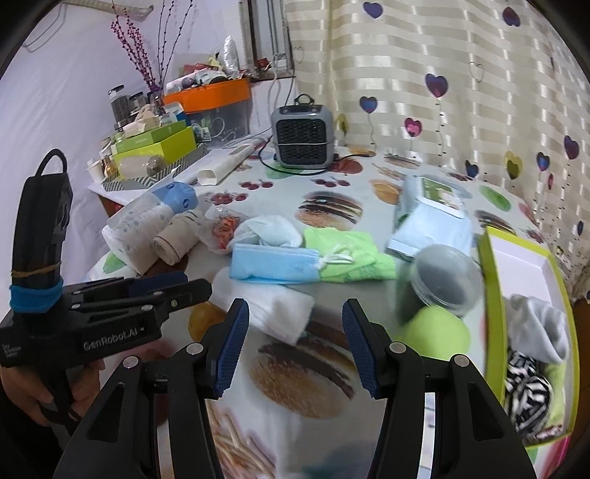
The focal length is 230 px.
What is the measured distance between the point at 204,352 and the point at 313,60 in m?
0.614

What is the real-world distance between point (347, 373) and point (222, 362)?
12.8 centimetres

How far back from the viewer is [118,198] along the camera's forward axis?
490 millimetres

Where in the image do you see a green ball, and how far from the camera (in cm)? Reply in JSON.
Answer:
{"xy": [435, 328], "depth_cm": 11.9}

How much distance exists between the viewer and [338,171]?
43.1cm

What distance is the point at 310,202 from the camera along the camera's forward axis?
0.347 meters

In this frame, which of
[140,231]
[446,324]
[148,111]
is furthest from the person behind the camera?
[148,111]

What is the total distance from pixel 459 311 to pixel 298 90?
2.108ft

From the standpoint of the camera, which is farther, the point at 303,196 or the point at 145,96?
the point at 145,96

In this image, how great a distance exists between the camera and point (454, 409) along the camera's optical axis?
1.71 inches

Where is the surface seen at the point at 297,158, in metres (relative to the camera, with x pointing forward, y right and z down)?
(0.423, 0.007, -0.174)

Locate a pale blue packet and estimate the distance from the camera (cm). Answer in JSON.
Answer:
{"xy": [431, 225], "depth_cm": 20.5}

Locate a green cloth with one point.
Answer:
(353,252)

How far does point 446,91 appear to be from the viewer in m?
0.362

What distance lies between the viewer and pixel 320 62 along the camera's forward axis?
419 mm

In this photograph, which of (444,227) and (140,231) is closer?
(444,227)

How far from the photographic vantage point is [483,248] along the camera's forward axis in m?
0.227

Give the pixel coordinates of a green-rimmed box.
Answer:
[496,313]

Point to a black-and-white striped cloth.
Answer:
(527,391)

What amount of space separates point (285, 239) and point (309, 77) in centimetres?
48.7

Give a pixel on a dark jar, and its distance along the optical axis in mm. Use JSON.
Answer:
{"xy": [439, 284], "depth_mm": 148}

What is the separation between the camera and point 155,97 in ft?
2.032

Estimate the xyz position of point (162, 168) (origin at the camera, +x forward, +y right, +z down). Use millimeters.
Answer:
(476, -329, -197)
